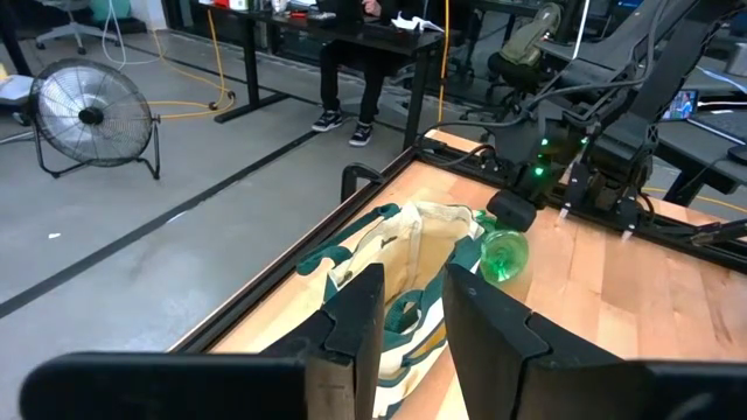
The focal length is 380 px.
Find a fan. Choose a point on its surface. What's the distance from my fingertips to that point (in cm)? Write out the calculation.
Where the fingertips would meet: pixel (412, 279), depth ≈ 11.0 cm
Fan: pixel (95, 121), depth ≈ 200.9 cm
Forward = object depth - fingertip depth = 200.9 - 11.0 = 189.9 cm
Right of the fingertips ≈ -152.5 cm
Down from the fingertips ≈ -51.3 cm
Distance = √(forward² + right² + down²) = √(189.9² + (-152.5)² + (-51.3)²) = 248.9 cm
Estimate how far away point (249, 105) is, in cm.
312.8
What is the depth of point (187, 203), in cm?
202.0
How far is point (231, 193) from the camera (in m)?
2.138
